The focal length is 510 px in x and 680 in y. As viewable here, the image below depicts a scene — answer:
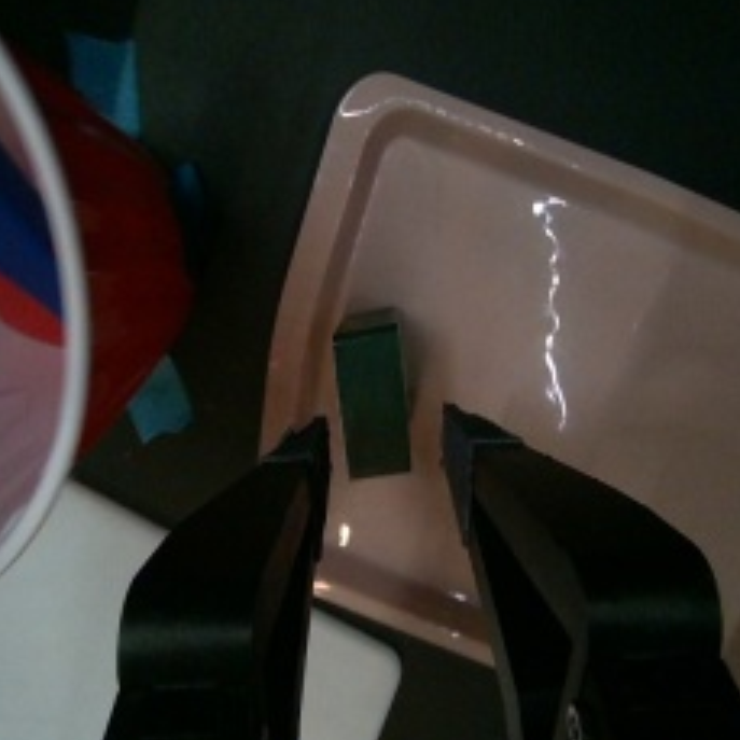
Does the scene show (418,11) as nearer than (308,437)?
No

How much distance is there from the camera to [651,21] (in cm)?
17.3

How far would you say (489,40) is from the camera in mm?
176

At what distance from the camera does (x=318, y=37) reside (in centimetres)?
17.8

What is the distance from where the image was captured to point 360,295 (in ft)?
0.624

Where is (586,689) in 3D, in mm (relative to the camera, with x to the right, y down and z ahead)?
(32, 36, 75)

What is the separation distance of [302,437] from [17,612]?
7.07 inches

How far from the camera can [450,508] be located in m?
0.203

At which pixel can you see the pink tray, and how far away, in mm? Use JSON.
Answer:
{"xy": [609, 382], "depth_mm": 192}

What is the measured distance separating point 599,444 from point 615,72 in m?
0.101

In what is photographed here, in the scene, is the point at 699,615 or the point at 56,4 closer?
the point at 699,615

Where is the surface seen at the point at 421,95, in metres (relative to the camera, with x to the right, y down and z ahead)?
(0.017, -0.069, 0.171)

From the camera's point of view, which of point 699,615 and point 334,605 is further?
point 334,605

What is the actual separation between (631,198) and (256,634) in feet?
0.545

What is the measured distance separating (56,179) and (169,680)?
0.070 metres

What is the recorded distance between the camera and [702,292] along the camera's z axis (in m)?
0.186

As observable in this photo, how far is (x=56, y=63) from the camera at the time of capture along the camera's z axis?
183 mm

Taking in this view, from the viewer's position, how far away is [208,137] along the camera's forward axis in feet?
0.605
